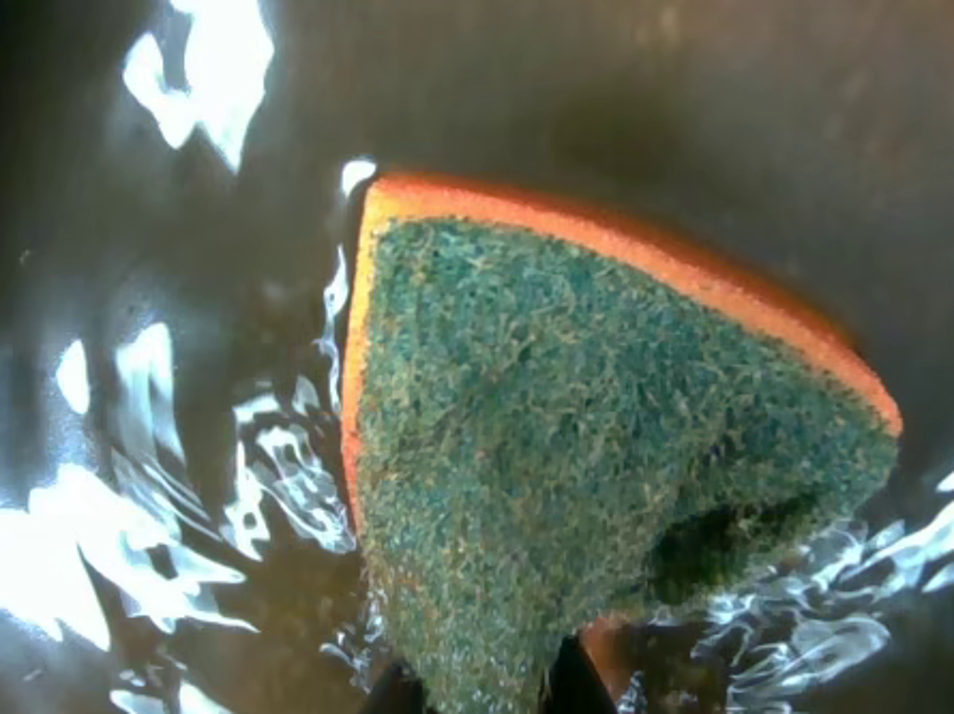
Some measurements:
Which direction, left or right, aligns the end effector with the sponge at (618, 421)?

Right.

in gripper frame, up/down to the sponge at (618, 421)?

3.8 centimetres up.

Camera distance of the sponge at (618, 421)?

Roughly 7.2 centimetres.

